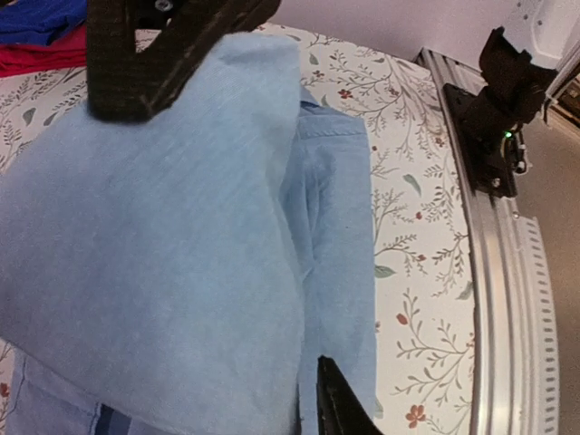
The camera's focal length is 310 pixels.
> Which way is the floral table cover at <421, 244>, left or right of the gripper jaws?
The answer is right.
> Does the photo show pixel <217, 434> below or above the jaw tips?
Pixel <217, 434> appears below the jaw tips in the photo.
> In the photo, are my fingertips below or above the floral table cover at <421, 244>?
The fingertips appear below the floral table cover at <421, 244> in the photo.
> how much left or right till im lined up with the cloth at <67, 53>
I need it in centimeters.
About 28.7 cm left, I think.
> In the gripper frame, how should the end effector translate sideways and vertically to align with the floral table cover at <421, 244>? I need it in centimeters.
Go 12.1 cm right and 5.1 cm down.
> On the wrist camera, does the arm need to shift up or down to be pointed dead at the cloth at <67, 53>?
Go up.
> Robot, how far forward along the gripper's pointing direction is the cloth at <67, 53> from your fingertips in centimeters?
That'd be 29.1 cm.
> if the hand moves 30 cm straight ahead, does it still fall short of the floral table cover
Nope.
